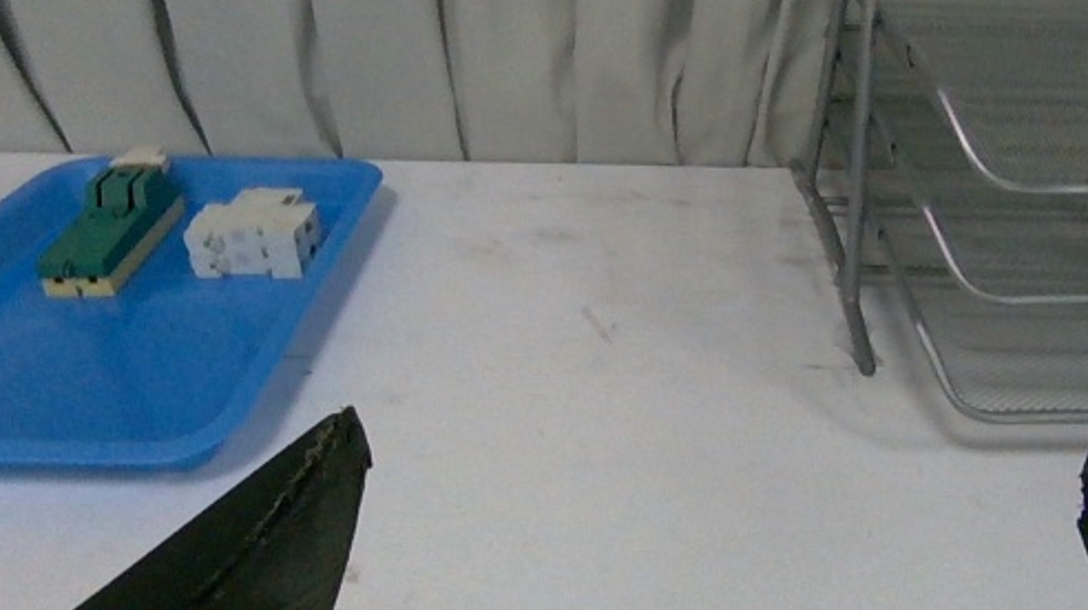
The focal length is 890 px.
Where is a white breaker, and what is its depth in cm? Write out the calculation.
Pixel: (266, 233)
Opposite edges: (186, 233), (319, 233)
Span in pixels = 319 − 186 = 133 px
True span ≈ 8.5 cm
Distance from the camera = focal length × true span / span in pixels = 890 × 8.5 / 133 = 56.9 cm
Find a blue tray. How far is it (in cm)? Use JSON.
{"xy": [25, 361], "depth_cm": 51.9}
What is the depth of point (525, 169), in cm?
75.2
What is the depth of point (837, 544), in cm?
41.3
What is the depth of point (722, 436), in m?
0.475
